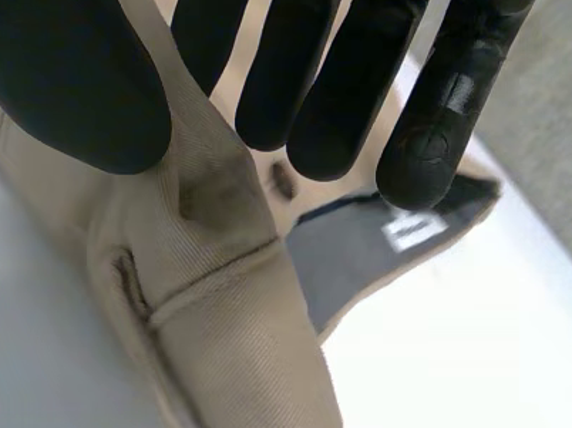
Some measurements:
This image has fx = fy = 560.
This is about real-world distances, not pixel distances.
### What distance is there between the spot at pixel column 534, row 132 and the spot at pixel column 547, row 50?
8.9 centimetres

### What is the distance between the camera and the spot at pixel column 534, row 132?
63.1 centimetres

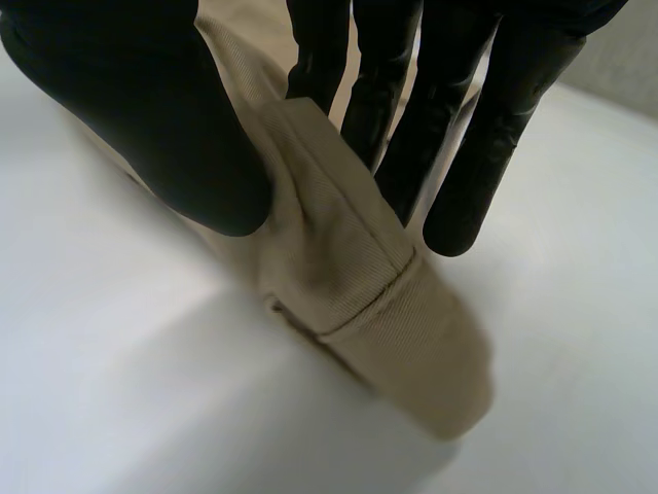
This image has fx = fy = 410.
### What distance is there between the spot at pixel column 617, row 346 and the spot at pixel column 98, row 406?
35.7 centimetres

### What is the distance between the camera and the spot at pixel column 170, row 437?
22.7 centimetres

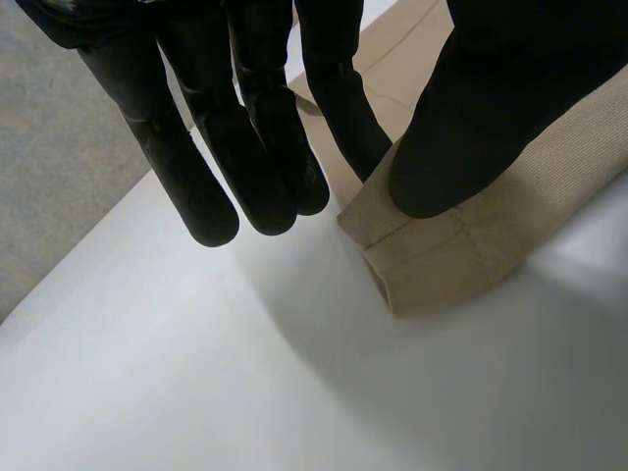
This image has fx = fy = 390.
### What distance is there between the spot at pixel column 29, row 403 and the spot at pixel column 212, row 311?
22.2 centimetres

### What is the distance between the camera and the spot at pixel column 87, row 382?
30.9 centimetres

